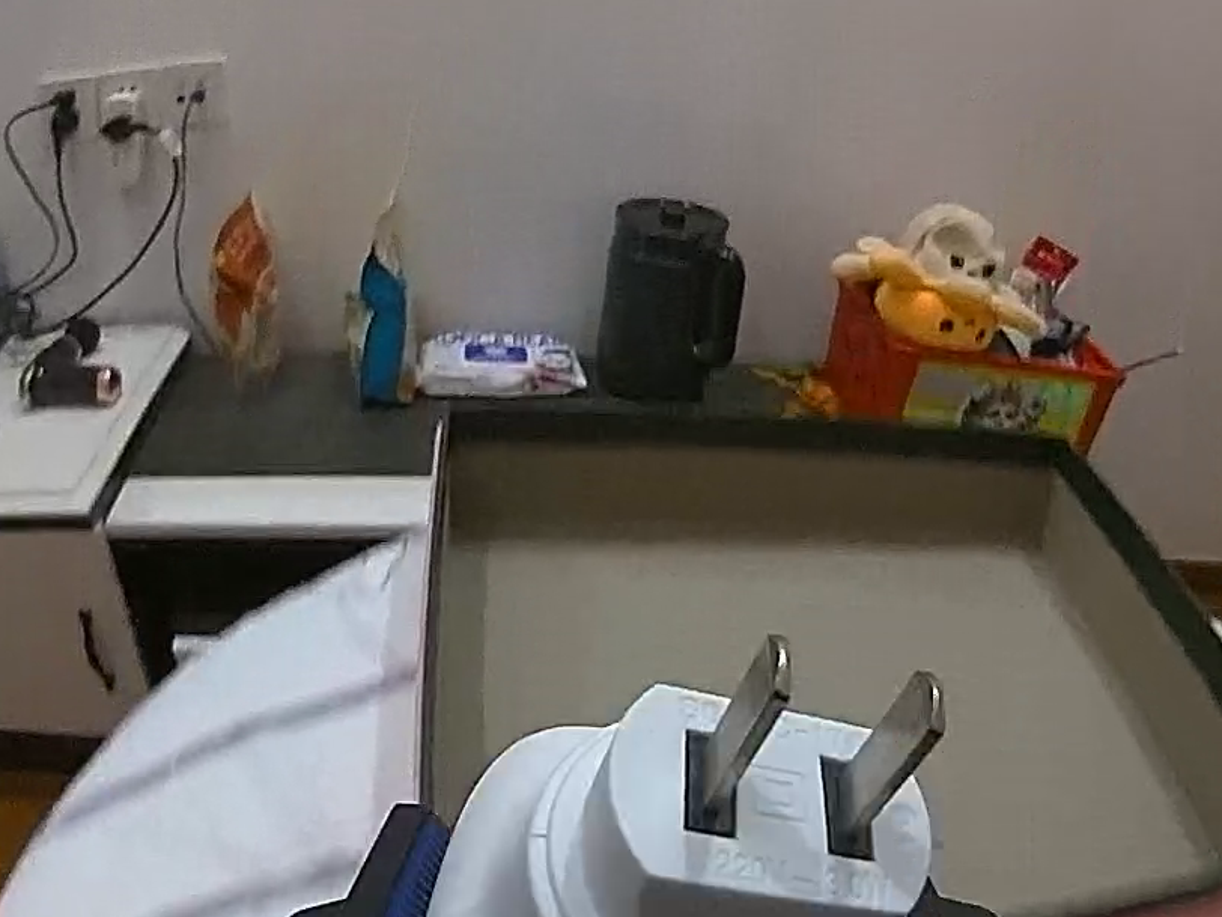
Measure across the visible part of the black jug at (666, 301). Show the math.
True size ~ 15.5 cm
Edge pixels: (604, 293), (739, 311)
Size in the image = sqrt((739 - 604)**2 + (311 - 293)**2) = 136 px
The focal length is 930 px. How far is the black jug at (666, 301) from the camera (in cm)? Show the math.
Distance = focal length * true size / size in the image = 930 * 15.5 / 136 = 106.0 cm
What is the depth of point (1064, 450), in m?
0.392
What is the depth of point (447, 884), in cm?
9.1
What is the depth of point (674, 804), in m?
0.074
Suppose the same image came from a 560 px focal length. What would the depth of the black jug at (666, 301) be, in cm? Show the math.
Distance = focal length * true size / size in the image = 560 * 15.5 / 136 = 63.8 cm
